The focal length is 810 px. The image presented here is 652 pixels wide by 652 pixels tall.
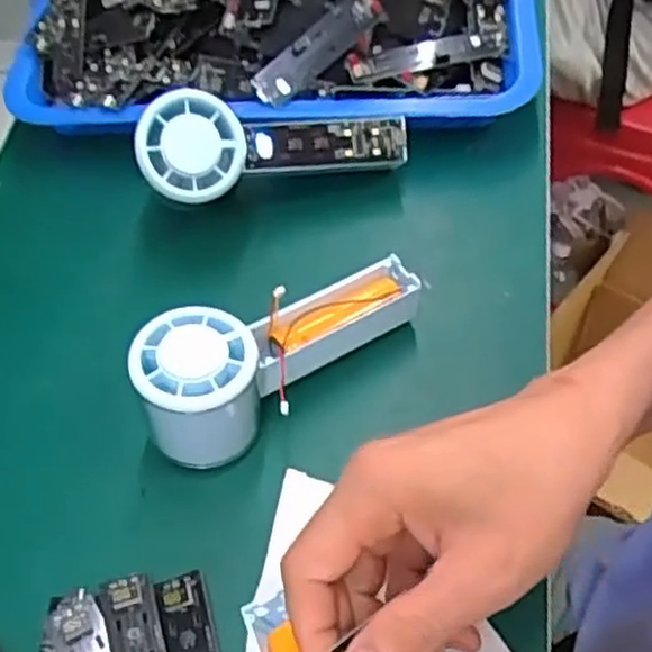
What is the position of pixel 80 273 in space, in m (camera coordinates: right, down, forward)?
(-0.147, -0.030, 0.489)

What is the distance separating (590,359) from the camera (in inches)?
12.37

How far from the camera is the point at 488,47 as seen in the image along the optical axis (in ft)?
1.718

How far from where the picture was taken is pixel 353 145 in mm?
477

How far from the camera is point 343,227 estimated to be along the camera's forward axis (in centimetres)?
49.7

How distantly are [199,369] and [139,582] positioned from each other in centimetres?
10.0

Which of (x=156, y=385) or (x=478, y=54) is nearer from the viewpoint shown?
(x=156, y=385)

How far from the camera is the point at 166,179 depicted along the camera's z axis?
44.2 centimetres

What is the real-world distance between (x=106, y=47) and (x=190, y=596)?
1.122 feet

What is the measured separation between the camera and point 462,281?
18.08 inches

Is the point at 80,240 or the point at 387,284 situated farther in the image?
the point at 80,240

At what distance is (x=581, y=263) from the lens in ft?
4.550

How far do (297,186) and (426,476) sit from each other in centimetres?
27.0

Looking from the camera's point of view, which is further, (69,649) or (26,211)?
(26,211)

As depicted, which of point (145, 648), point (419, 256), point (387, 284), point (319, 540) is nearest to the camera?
point (319, 540)

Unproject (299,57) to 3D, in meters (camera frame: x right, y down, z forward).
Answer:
(-0.016, -0.157, 0.504)

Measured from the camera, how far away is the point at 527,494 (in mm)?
274

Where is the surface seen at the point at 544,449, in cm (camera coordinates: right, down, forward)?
(7.6, 4.3, 28.2)

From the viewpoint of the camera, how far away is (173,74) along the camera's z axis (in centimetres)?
51.1

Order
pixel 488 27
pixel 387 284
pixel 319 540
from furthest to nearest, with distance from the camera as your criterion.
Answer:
pixel 488 27 → pixel 387 284 → pixel 319 540

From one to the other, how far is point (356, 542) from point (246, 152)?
0.257 meters

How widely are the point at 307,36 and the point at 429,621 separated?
36.5 cm

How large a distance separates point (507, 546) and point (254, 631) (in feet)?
0.386
